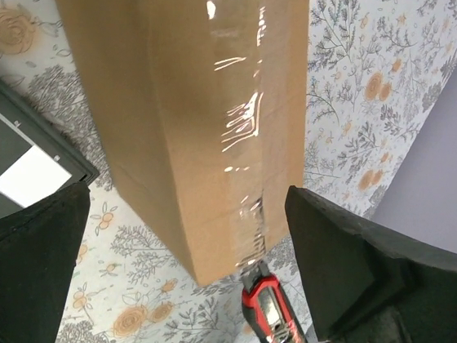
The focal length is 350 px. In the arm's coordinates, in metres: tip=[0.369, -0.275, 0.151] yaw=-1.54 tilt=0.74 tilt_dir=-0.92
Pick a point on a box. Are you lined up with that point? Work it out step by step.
Box: at (168, 57)
Where the gripper would land if it went straight down: (72, 105)
Error right in the image ~ 0.006 m
Error up in the image ~ 0.054 m
Image right, in the arm's axes = (cos(yaw), sin(yaw)) = (cos(-1.54), sin(-1.54)) = (0.031, -1.000)
Image up, in the arm's axes = (-sin(yaw), cos(yaw)) = (1.000, 0.031)
Move = error right * image right + error up * image up = 0.006 * (0.031, -1.000) + 0.054 * (1.000, 0.031) = (0.054, -0.004) m
New position = tip + move = (0.369, -0.275) + (0.054, -0.004) = (0.423, -0.279) m
Distance to move = sqrt(0.054**2 + (-0.004)**2) = 0.054 m
Lined up (within 0.02 m)? 0.054 >= 0.02, so no
